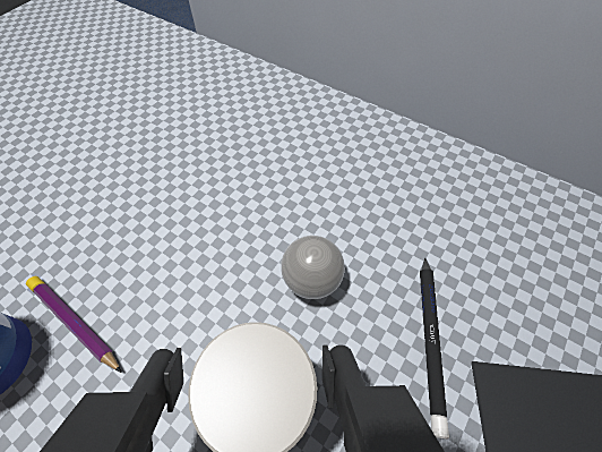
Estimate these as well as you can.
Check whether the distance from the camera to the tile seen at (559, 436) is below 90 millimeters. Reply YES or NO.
NO
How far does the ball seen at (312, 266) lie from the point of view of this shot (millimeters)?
203
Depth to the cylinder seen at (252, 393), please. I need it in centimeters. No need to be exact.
13
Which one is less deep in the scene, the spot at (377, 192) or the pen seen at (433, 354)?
pen seen at (433, 354)
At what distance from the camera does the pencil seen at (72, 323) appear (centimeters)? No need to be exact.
21
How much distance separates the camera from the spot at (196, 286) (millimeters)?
237
